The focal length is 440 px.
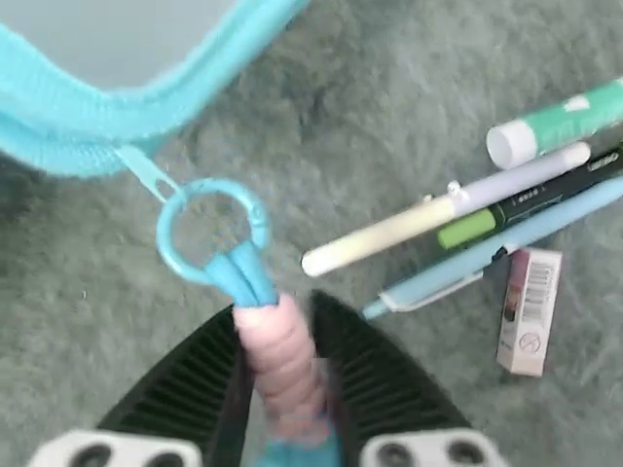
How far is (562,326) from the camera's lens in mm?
219

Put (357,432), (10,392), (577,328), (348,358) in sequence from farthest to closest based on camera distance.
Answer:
(577,328)
(10,392)
(348,358)
(357,432)

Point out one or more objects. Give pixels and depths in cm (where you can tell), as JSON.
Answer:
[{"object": "green glue stick", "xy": [560, 131], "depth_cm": 19.2}, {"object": "green-and-black marker", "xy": [516, 206], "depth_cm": 20.2}, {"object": "small pink box", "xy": [528, 309], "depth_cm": 20.2}, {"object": "blue pen", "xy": [487, 257], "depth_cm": 20.3}, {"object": "pale pen", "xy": [438, 219], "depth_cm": 20.0}, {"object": "cyan zipper ring", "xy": [209, 229]}]

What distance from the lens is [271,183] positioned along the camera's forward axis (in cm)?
19.7

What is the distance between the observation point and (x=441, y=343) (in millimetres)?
214

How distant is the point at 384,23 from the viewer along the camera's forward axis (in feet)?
0.642

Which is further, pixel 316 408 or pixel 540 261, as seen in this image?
pixel 540 261

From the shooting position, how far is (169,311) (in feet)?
0.652

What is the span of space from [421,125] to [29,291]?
0.619 ft

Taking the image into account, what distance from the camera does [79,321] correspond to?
19.5 cm

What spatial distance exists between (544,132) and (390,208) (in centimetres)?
7.3

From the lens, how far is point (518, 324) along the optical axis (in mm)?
203

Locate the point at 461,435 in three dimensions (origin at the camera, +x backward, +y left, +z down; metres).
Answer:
(-0.077, -0.025, 0.035)

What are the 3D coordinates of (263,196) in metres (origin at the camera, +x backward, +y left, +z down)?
(-0.198, 0.026, -0.017)

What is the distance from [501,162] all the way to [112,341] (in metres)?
0.194

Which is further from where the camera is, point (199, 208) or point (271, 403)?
point (199, 208)

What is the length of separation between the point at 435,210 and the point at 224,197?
3.75 inches

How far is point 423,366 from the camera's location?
21.4cm
